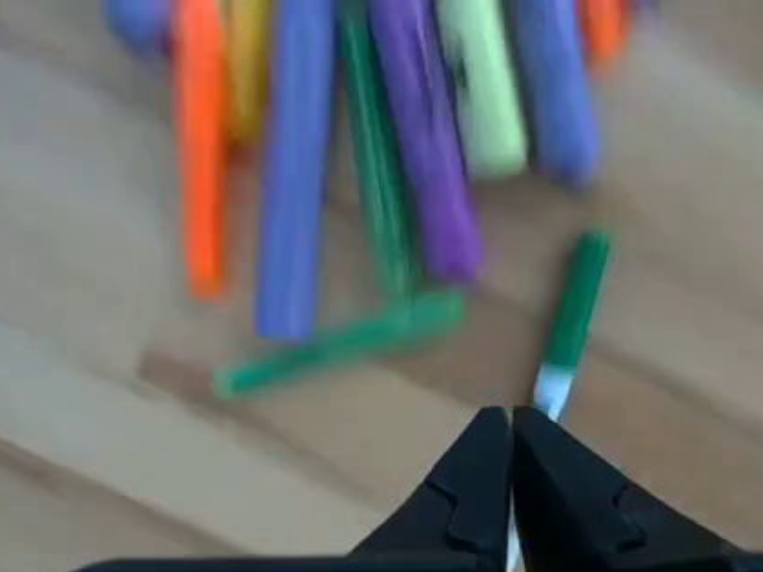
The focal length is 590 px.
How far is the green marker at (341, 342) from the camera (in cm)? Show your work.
Actual size ≈ 8.9 cm
Edges: (213, 382), (464, 304)
Apparent size = √((464 − 213)² + (382 − 304)²) = 263 px
Depth = focal length × actual size / apparent size = 590 × 8.9 / 263 = 20.0 cm
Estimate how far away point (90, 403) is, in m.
0.20
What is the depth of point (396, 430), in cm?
20.6
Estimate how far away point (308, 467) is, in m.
0.21
